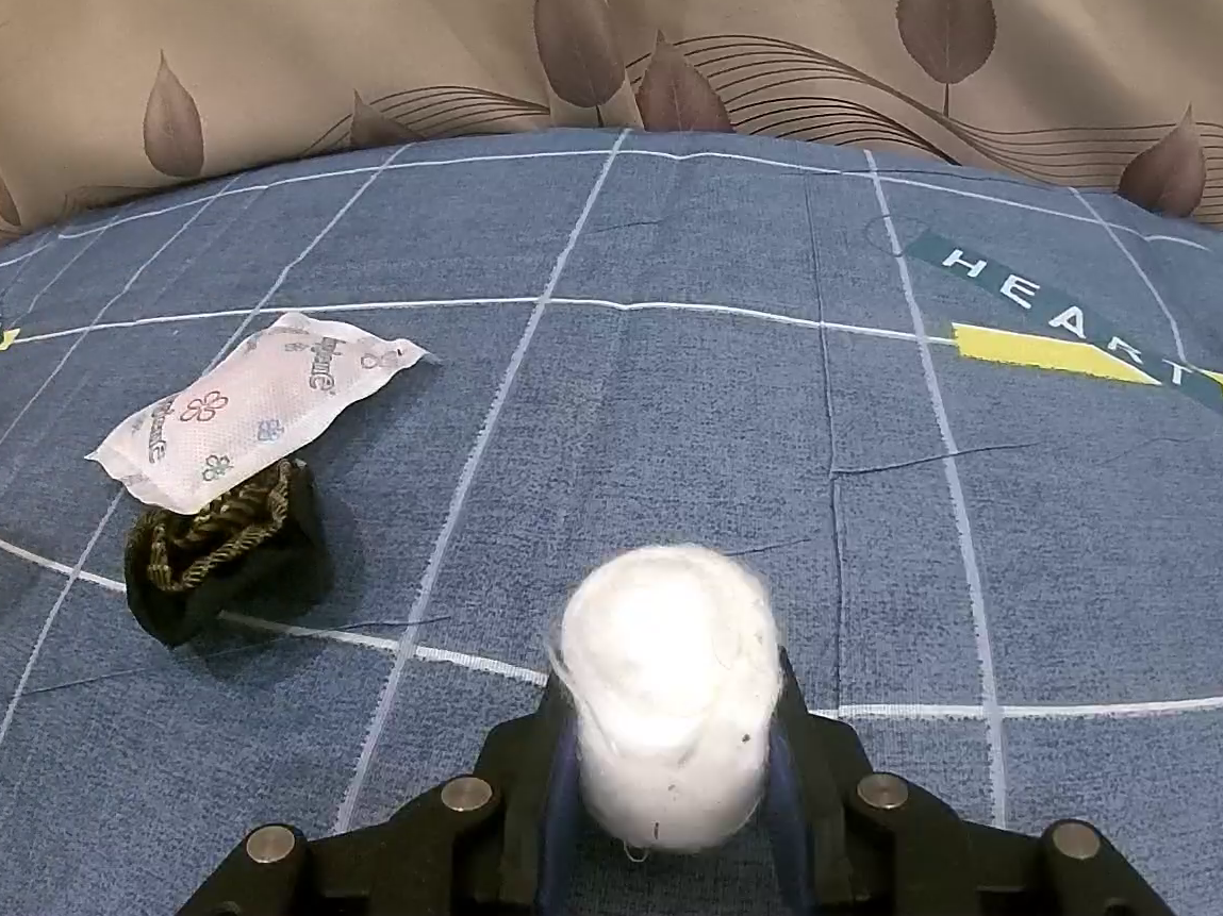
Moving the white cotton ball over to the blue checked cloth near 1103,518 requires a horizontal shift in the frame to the right.
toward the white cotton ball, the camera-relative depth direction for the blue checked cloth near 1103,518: closer
